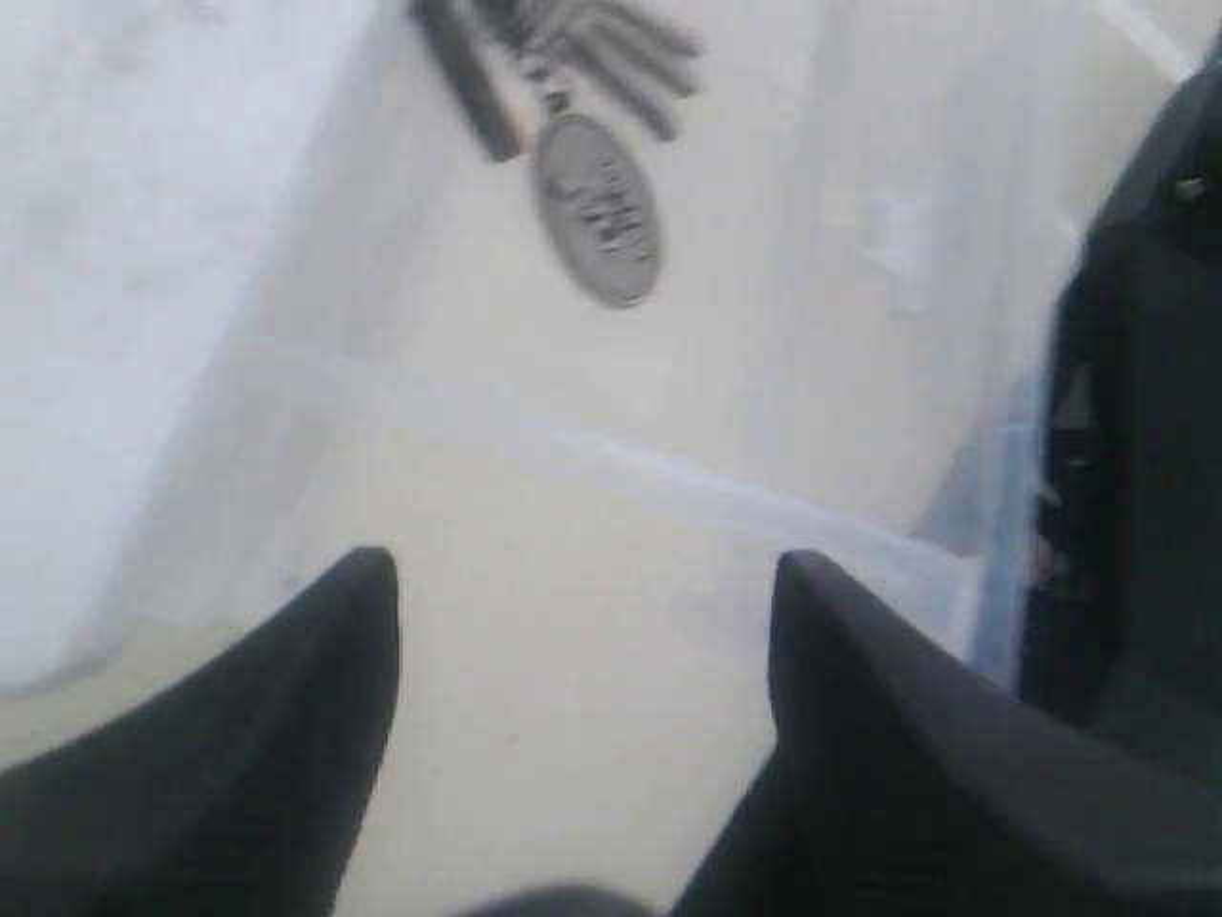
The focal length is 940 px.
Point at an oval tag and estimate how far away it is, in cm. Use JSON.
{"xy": [598, 207], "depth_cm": 35.1}
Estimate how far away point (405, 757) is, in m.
0.300
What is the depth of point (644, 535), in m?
0.331
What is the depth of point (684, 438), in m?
0.342
